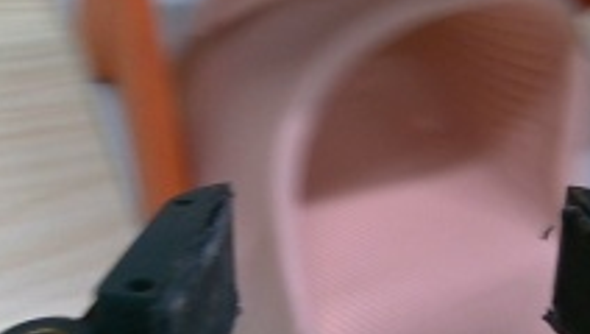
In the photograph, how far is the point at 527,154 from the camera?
0.624ft

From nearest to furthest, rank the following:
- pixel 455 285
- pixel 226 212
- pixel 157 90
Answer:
1. pixel 226 212
2. pixel 157 90
3. pixel 455 285

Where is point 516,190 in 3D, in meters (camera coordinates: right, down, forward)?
(0.072, 0.008, 0.190)

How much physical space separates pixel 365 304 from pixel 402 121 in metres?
0.064

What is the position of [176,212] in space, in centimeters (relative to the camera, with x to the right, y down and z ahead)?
(-1.8, 0.7, 9.3)

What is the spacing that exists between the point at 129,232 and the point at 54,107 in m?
0.071

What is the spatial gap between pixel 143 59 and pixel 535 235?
5.02 inches

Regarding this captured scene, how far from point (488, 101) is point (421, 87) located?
2.2cm

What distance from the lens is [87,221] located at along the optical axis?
19.2cm

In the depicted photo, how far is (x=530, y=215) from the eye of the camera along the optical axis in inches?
7.41

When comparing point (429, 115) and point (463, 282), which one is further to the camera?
point (429, 115)

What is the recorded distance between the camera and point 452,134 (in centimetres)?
19.8

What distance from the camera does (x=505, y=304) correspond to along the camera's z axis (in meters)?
0.171

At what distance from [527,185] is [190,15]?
16.2 cm

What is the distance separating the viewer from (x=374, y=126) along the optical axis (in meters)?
0.197

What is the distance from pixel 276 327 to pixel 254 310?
0.010 meters

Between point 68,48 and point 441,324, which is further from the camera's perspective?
point 68,48

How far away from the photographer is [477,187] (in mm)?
194

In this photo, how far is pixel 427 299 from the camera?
17.0 centimetres

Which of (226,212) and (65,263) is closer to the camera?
(226,212)

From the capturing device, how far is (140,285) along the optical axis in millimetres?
73

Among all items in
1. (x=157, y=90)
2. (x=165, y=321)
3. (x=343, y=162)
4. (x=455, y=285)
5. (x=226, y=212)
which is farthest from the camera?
(x=343, y=162)

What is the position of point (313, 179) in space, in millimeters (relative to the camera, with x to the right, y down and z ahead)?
(6, 4, 192)
